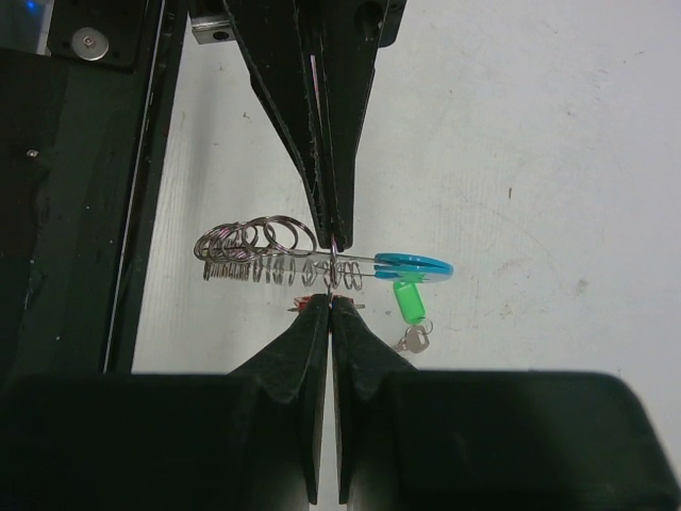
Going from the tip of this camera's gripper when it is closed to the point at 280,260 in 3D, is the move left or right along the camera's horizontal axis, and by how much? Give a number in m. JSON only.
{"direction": "left", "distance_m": 0.021}

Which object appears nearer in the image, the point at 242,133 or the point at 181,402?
the point at 181,402

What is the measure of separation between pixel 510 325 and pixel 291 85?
382 millimetres

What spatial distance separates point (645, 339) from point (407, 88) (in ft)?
1.244

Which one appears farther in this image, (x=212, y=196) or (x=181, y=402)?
(x=212, y=196)

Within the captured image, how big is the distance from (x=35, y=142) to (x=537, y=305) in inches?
19.48

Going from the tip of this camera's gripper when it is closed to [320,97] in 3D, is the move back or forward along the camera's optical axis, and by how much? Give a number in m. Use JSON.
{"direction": "back", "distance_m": 0.027}

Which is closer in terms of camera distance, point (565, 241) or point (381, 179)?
point (381, 179)

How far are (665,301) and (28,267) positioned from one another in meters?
0.641

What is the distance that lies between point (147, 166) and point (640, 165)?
1.735ft

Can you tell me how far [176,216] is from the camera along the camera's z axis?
0.370 metres

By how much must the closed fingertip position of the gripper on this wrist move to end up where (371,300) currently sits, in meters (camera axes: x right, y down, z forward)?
(0.035, 0.026, 0.251)

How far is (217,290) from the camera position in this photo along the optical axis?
37.2cm

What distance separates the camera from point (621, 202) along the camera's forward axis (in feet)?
1.536

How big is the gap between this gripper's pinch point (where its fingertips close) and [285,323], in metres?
0.241

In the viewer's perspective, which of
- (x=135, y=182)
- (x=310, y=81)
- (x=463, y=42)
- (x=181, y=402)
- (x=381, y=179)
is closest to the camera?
(x=181, y=402)

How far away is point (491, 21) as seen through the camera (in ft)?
1.484

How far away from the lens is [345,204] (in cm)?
14.4

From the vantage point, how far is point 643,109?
48.5 centimetres

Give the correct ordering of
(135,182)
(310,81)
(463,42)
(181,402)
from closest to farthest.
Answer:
1. (181,402)
2. (310,81)
3. (135,182)
4. (463,42)

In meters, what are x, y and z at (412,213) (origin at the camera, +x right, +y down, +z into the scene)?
(0.073, -0.040, 0.415)

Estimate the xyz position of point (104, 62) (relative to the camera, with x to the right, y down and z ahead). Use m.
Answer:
(-0.204, -0.167, 0.362)

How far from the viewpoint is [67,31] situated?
1.169ft

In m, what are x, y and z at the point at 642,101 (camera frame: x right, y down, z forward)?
(0.356, -0.179, 0.485)

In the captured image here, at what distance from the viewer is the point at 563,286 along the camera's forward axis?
0.444 m

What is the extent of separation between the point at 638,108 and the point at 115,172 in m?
0.568

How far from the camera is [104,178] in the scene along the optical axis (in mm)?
360
